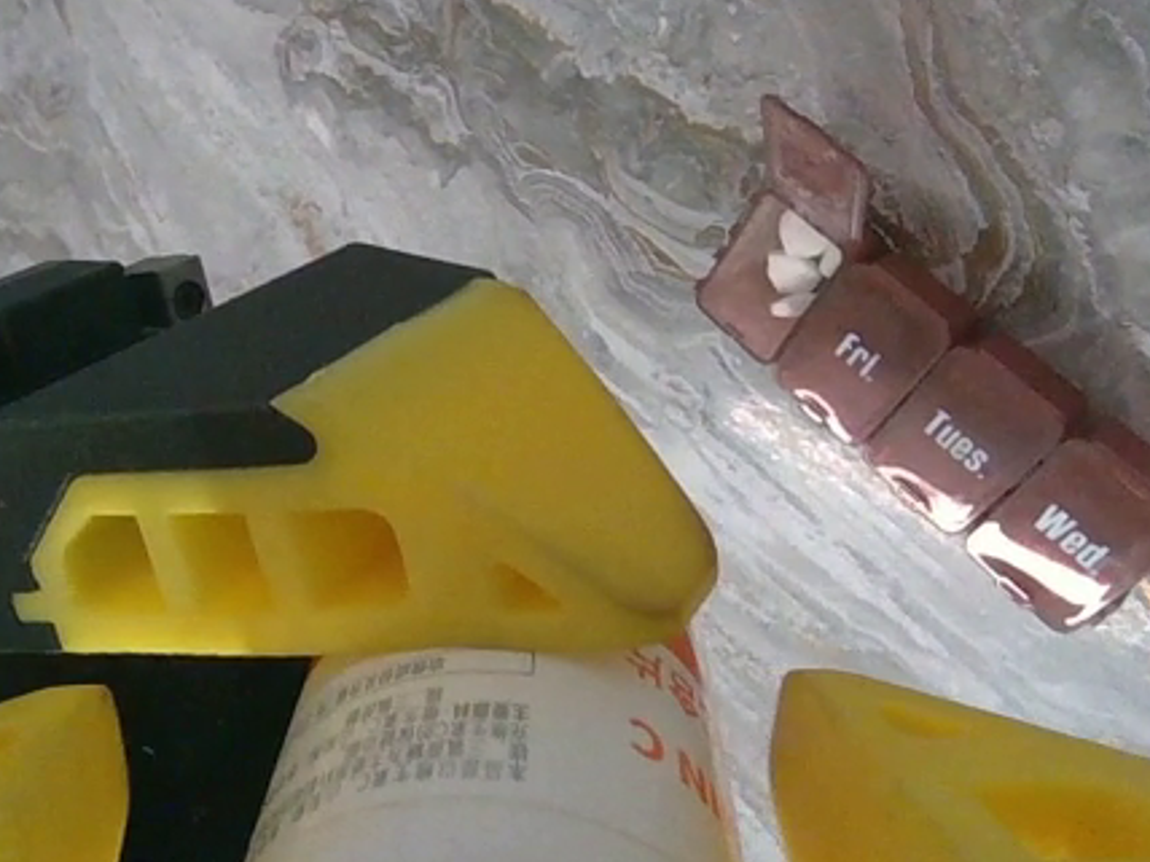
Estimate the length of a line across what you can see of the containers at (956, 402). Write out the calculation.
Actual size ≈ 11.4 cm
Endpoints: (748, 208), (1144, 578)
Apparent size = √((1144 − 748)² + (578 − 208)²) = 542 px
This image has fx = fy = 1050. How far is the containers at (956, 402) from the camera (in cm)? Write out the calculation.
Depth = focal length × actual size ÷ apparent size = 1050 × 11.4 ÷ 542 = 22.1 cm
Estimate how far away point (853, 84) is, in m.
0.250
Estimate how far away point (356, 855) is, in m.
0.074
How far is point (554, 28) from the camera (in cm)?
30.9
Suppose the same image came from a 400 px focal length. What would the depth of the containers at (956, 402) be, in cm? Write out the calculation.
Depth = focal length × actual size ÷ apparent size = 400 × 11.4 ÷ 542 = 8.4 cm
